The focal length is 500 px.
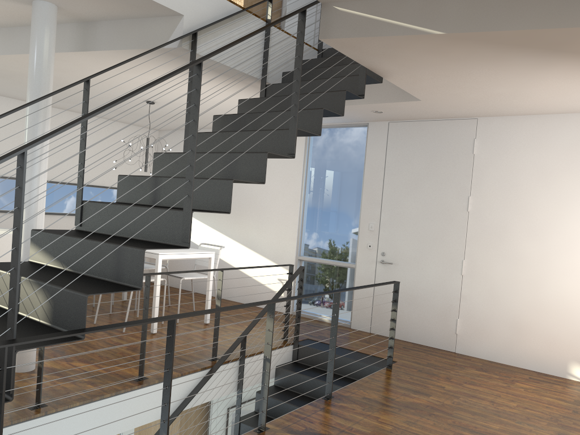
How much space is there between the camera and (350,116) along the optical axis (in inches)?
199

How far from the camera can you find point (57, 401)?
2878 millimetres

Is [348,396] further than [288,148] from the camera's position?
Yes

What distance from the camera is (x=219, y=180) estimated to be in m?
2.48

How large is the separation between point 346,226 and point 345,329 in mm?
1109

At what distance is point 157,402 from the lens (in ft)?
11.0

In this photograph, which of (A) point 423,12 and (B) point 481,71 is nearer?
(A) point 423,12

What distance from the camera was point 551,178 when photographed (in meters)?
4.26

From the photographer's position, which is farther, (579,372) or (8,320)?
(579,372)

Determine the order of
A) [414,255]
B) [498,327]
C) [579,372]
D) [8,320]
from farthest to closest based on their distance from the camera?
[414,255] → [498,327] → [579,372] → [8,320]

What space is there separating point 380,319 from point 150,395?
263 centimetres

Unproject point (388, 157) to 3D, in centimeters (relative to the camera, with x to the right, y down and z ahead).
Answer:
(101, -75, 514)

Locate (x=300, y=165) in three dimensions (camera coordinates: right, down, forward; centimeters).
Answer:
(12, -75, 579)

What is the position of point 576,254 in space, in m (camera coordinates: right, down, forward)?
(2.37, 0.20, 4.14)

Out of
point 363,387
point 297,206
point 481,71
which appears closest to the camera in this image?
point 481,71

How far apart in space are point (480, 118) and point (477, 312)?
1.78 m

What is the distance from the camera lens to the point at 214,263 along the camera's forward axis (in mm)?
5317

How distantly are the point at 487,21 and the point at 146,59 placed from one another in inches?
90.1

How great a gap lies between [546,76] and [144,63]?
279 centimetres

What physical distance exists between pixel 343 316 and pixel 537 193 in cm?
234

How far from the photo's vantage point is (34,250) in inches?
101

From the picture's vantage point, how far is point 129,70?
3.96 meters

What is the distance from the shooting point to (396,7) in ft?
8.99
